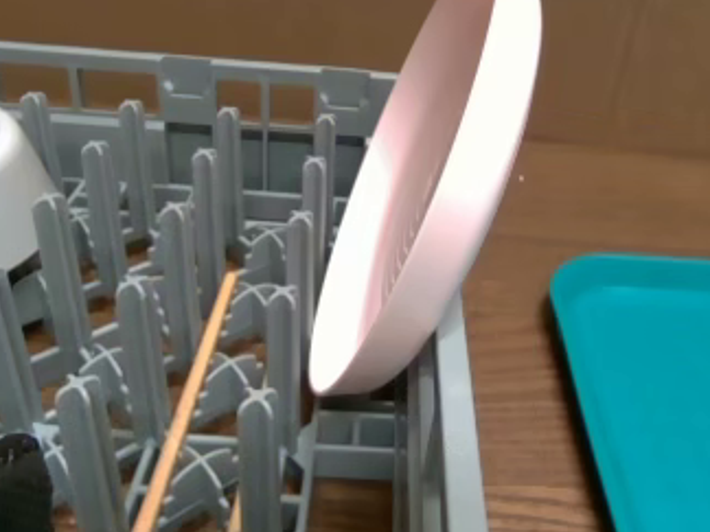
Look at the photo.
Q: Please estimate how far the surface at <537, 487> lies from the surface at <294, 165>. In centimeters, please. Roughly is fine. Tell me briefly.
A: Straight line: 25 cm.
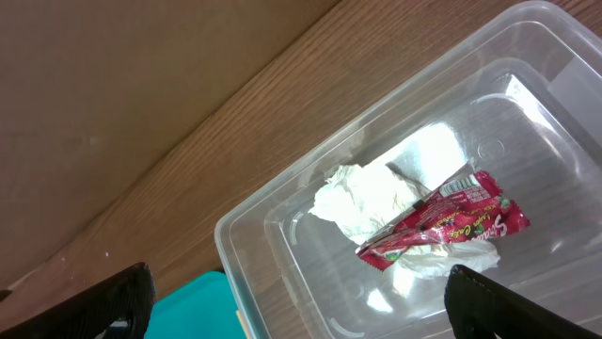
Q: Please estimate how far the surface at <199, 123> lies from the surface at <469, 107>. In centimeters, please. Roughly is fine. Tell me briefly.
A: Straight line: 36 cm.
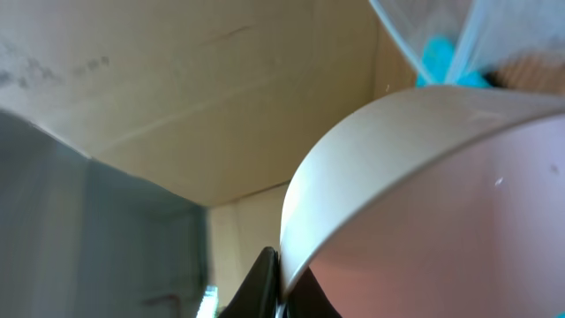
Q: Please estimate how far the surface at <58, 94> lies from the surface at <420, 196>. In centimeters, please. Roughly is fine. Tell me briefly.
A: Straight line: 63 cm.
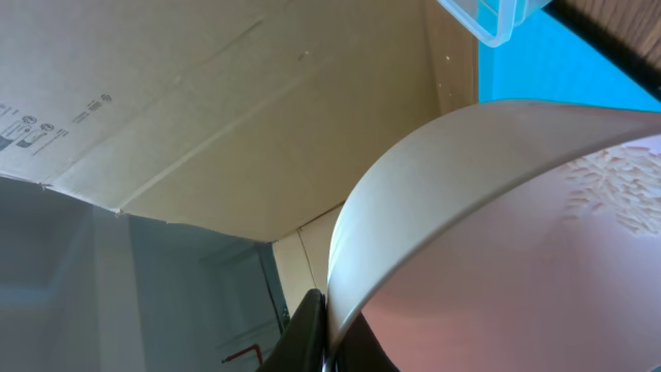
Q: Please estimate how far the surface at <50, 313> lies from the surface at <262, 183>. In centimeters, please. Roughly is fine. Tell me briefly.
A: Straight line: 180 cm.
